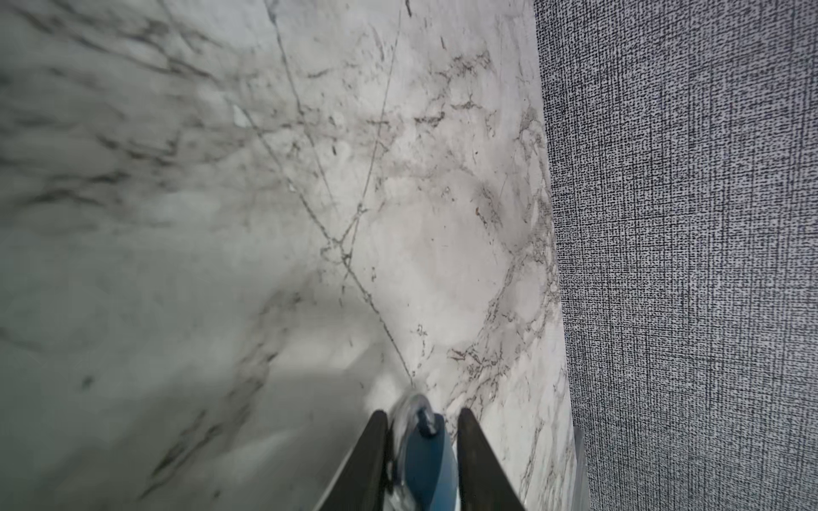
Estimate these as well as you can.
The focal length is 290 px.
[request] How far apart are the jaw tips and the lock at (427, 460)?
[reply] Roughly 1.0 cm.
